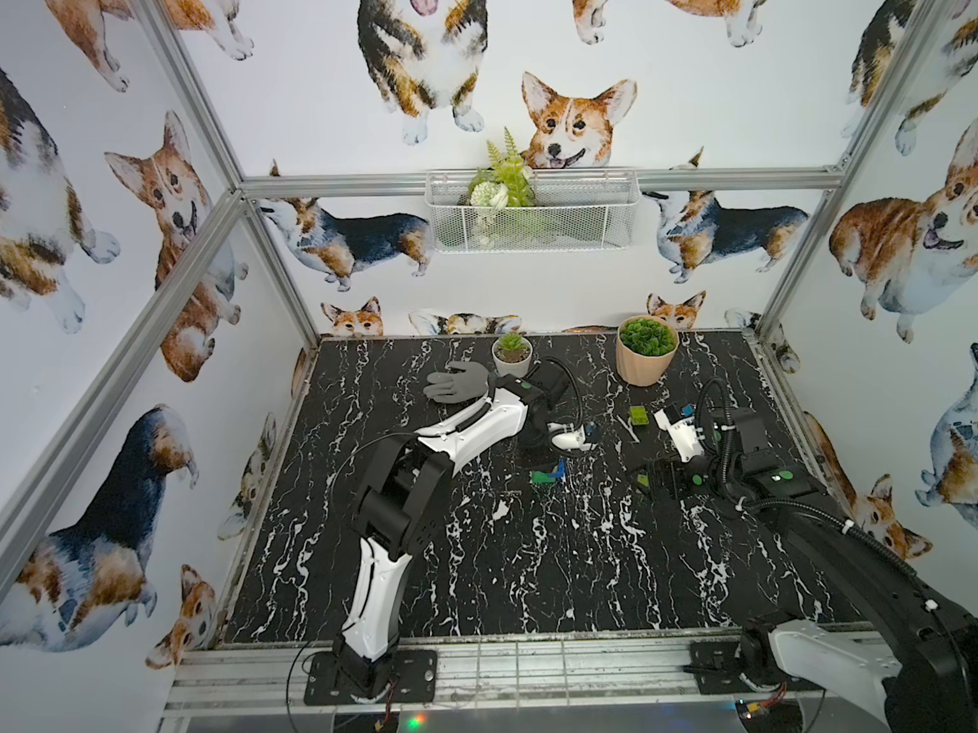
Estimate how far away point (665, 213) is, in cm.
103.7
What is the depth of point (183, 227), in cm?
79.7
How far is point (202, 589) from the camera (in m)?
0.826
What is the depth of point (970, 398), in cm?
72.5
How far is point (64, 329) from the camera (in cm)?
57.7
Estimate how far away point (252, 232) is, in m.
0.995
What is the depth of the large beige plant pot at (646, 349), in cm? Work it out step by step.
Actual size: about 13.6 cm
Endpoints: (616, 349), (677, 349)
Size in the image = 677 - 616 = 61 px
Focal length: about 480 px
Distance = focal length * actual size / size in the image = 480 * 13.6 / 61 = 107.0 cm
